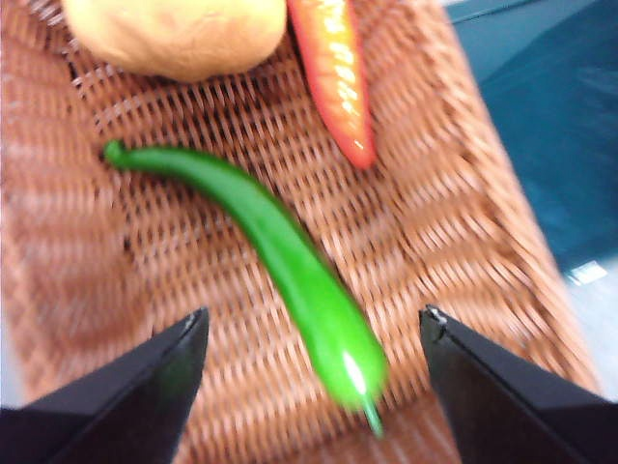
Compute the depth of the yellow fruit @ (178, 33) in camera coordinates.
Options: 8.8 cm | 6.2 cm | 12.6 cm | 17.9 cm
17.9 cm

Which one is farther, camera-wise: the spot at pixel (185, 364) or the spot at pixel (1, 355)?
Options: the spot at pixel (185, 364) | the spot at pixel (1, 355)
the spot at pixel (1, 355)

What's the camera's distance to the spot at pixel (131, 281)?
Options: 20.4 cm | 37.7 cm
20.4 cm

